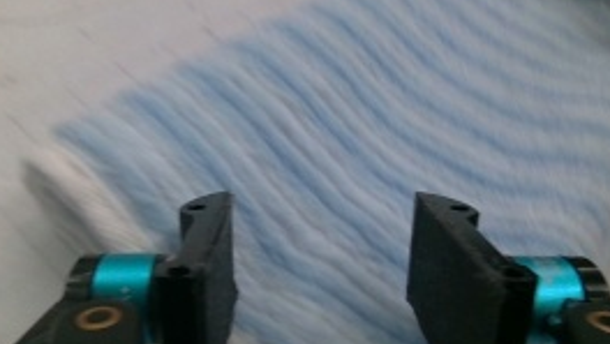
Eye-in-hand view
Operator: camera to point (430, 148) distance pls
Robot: About 168 millimeters.
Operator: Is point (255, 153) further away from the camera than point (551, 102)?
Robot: No.
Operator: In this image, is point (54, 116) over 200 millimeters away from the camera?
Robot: No.
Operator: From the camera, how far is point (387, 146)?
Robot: About 164 millimeters.
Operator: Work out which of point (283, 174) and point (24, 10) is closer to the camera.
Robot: Point (283, 174).
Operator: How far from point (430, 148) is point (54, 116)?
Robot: About 118 millimeters.
